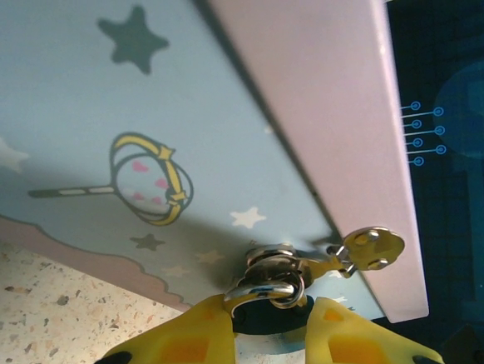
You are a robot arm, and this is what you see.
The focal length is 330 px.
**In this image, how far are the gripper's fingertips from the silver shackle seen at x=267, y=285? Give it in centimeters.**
Approx. 2.4 centimeters.

